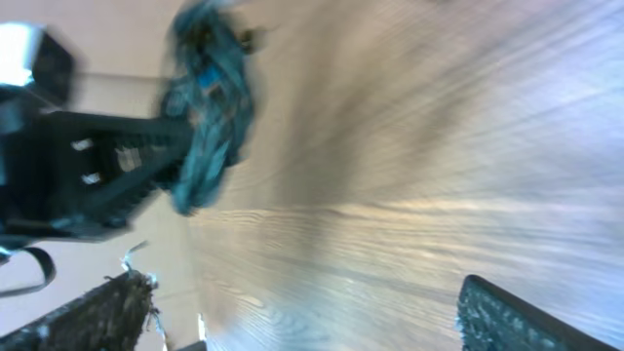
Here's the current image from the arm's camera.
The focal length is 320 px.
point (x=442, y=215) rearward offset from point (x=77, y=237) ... 2.3 inches
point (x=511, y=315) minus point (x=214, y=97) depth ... -4.5 inches
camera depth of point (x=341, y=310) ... 14.3 inches
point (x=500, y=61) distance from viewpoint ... 7.8 inches
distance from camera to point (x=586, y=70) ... 6.5 inches
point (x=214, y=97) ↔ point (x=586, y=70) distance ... 8.0 inches
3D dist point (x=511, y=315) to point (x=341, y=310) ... 12.4 inches
